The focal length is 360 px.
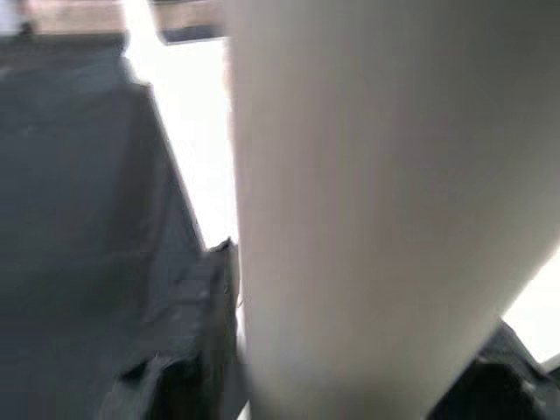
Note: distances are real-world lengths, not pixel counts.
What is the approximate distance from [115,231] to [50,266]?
1.74 inches

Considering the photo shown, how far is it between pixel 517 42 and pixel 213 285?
63 millimetres

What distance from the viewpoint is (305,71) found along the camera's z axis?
0.05 m

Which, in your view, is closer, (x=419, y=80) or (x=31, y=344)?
(x=419, y=80)

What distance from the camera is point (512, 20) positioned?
41 millimetres

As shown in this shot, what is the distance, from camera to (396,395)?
0.06m

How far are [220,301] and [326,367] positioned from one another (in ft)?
0.08

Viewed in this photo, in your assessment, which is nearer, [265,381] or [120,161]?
[265,381]

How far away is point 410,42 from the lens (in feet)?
0.14

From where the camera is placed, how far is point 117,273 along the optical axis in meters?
0.22

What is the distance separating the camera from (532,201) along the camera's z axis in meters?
0.05

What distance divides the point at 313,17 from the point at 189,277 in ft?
0.18

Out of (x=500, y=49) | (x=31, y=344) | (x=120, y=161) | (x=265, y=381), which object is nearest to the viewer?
(x=500, y=49)

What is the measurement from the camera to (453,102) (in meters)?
0.04

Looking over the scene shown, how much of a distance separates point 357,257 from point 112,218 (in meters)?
0.25

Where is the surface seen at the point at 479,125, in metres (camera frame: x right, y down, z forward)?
(0.025, -0.010, 0.044)

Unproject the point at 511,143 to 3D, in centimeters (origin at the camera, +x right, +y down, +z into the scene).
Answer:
(2.9, -0.8, 4.5)

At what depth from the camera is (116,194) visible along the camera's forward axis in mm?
280

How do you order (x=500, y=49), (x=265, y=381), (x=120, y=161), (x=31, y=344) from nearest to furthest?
(x=500, y=49) < (x=265, y=381) < (x=31, y=344) < (x=120, y=161)

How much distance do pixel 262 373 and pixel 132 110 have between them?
36.9 centimetres

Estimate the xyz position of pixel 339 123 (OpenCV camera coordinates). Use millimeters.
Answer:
(8, -11, 46)

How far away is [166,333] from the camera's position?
62 mm

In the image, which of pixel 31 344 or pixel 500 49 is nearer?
pixel 500 49
